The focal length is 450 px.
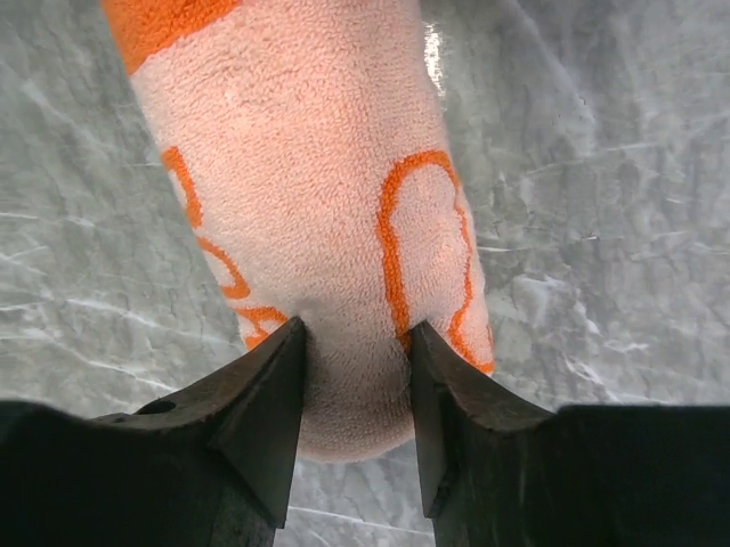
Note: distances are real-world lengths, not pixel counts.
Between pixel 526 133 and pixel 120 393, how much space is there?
0.214 meters

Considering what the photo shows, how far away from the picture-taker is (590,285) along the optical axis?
0.194 m

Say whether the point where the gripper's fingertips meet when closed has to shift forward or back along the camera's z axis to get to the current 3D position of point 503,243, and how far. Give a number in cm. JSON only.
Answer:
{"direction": "forward", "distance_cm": 4.0}

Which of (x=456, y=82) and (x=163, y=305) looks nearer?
(x=456, y=82)

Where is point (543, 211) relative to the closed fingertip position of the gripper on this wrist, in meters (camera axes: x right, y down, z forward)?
(0.076, -0.043, 0.037)

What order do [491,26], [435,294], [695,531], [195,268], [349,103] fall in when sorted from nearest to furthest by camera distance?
1. [695,531]
2. [349,103]
3. [435,294]
4. [491,26]
5. [195,268]

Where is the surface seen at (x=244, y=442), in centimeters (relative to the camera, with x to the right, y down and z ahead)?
(-2.2, 2.9, 7.5)

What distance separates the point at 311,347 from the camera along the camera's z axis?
12.9 cm

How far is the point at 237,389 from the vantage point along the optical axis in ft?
0.281

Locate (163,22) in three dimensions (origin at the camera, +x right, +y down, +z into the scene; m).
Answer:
(-0.048, -0.057, 0.101)

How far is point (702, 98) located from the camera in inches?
6.85

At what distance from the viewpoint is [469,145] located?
179mm

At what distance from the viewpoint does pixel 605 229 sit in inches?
7.40

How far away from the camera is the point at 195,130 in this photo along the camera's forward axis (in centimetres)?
11.1

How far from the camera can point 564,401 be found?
8.25 inches

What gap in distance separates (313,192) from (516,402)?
0.221 feet

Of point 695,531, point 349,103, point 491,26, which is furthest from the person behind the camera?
point 491,26

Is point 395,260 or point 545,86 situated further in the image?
point 545,86

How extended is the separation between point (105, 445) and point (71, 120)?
18.1cm

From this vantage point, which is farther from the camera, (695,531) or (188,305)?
(188,305)

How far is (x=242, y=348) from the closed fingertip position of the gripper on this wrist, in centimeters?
7.8

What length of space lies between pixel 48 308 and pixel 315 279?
0.499ft

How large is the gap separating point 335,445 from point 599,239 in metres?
0.137

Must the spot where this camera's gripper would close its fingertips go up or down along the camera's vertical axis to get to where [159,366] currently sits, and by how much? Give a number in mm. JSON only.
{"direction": "down", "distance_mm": 25}

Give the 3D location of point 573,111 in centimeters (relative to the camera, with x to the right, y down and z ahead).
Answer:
(7.8, -6.3, 17.5)

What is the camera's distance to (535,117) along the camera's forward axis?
0.578ft

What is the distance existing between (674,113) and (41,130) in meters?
0.252
